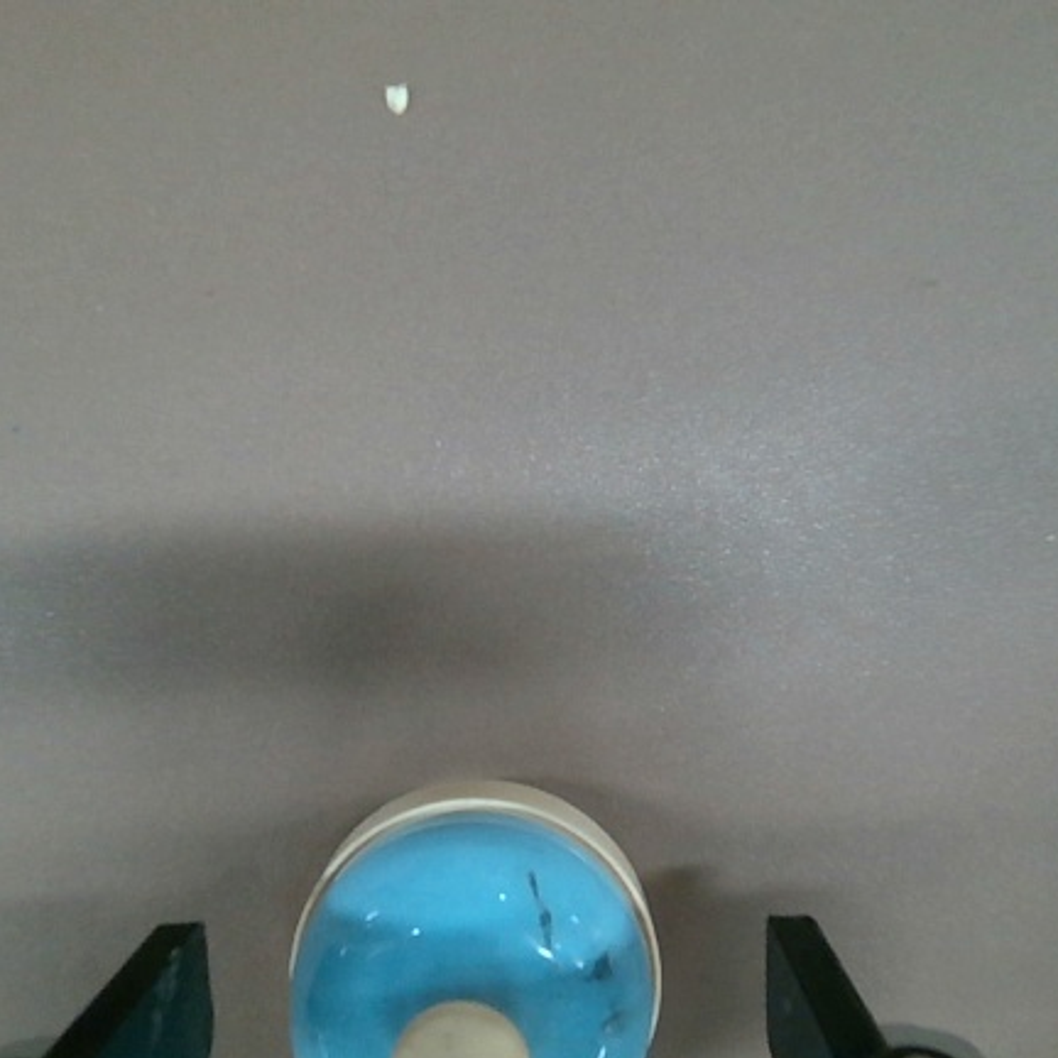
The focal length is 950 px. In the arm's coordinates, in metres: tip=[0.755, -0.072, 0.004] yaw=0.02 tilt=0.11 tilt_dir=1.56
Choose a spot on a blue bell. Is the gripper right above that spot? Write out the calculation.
Blue bell: at (471, 995)
Where the gripper would land: (486, 936)
Offset right in the image ≈ -0.001 m
Offset up in the image ≈ 0.000 m
Image right, in the arm's axes = (cos(yaw), sin(yaw)) = (cos(0.02), sin(0.02)) = (1.000, 0.020)
Image up, in the arm's axes = (-sin(yaw), cos(yaw)) = (-0.020, 1.000)
Move = offset right · image right + offset up · image up = -0.001 · (1.000, 0.020) + 0.000 · (-0.020, 1.000) = (-0.001, 0.000) m
Target = tip + move = (0.755, -0.072) + (-0.001, 0.000) = (0.754, -0.072) m
Distance to move = √((-0.001)² + 0.000²) = 0.001 m
Lined up (within 0.02 m)? 0.001 < 0.02, so yes
